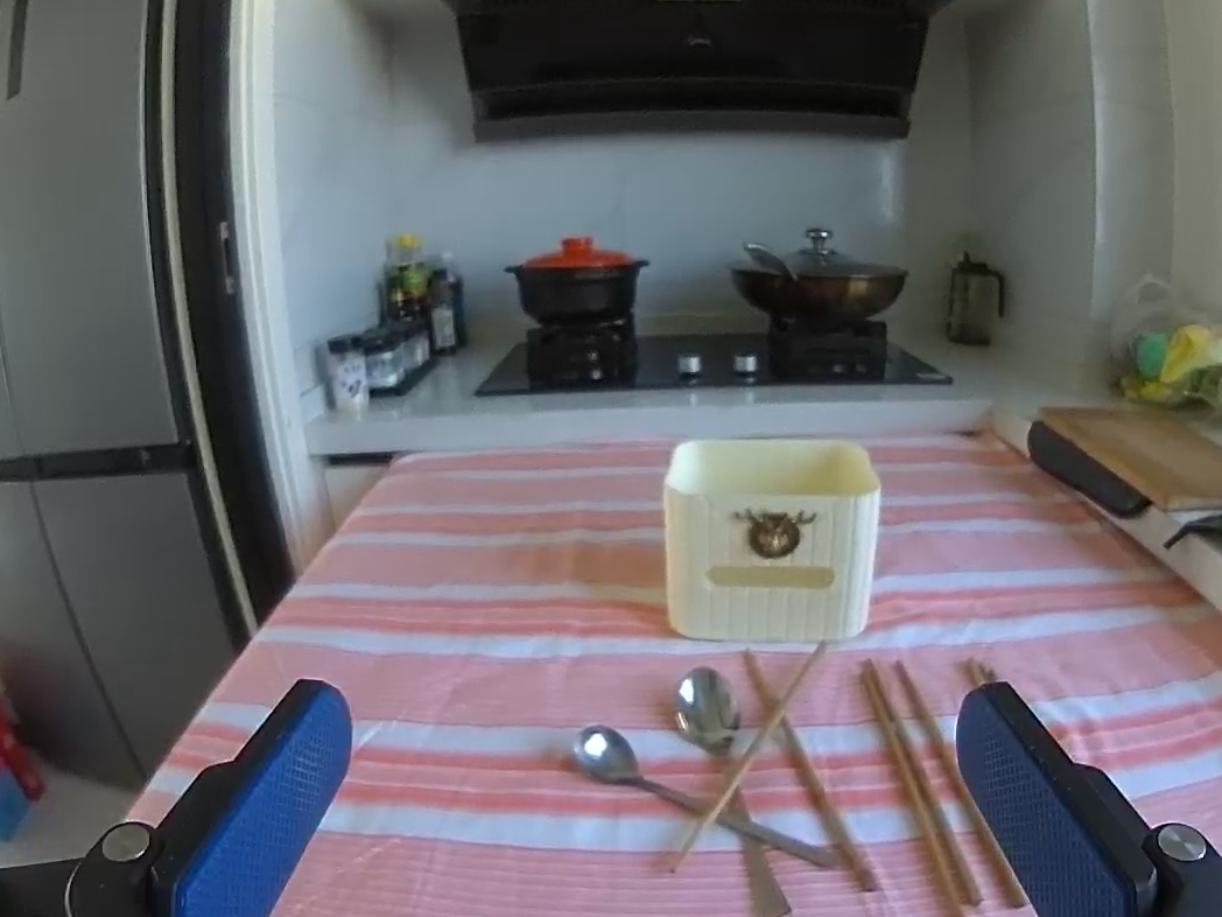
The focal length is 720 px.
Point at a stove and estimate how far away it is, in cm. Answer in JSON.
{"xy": [563, 359], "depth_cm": 119.2}
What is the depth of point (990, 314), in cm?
136.1
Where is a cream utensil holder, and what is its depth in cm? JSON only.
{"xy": [771, 527], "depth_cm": 51.5}
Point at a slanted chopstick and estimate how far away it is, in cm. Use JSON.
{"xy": [939, 739], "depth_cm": 42.8}
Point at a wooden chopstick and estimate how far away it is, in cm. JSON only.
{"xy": [816, 655], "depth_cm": 52.6}
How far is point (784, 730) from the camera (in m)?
0.452
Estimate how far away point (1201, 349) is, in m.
0.811
